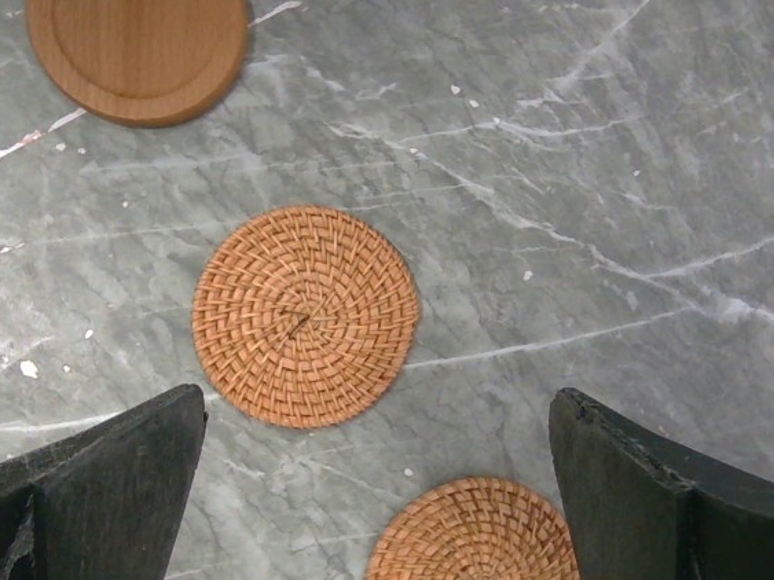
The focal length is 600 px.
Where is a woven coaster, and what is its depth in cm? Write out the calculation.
Pixel: (304, 298)
Edges: (268, 421), (339, 210)
Apparent span = √((339 - 268)² + (421 - 210)²) = 223 px
Actual span ≈ 9.9 cm
Distance = focal length · actual span / apparent span = 600 · 9.9 / 223 = 26.6 cm
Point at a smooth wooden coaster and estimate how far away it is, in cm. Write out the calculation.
Pixel: (142, 58)
Edges: (41, 63), (241, 63)
Apparent span = 241 - 41 = 200 px
Actual span ≈ 8.2 cm
Distance = focal length · actual span / apparent span = 600 · 8.2 / 200 = 24.6 cm
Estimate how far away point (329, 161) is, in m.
0.27
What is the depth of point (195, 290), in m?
0.26
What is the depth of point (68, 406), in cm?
25.6
